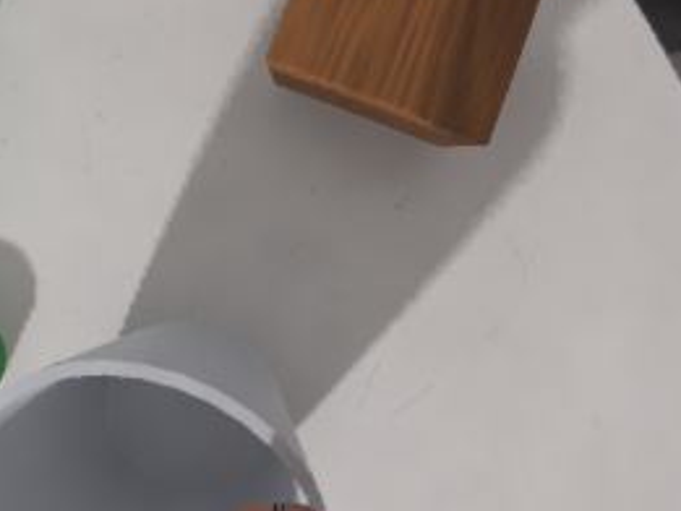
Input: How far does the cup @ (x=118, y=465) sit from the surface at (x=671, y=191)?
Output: 20.5 cm
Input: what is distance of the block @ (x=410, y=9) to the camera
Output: 13.1 cm
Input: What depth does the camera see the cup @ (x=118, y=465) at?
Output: 19.0 cm
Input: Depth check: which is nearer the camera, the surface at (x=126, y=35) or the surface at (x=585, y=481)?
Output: the surface at (x=126, y=35)
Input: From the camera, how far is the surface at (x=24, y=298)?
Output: 18.8 cm
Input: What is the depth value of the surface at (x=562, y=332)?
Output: 20.0 cm
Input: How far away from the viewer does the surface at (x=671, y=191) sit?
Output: 19.5 cm
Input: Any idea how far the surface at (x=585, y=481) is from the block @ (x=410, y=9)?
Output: 17.4 cm
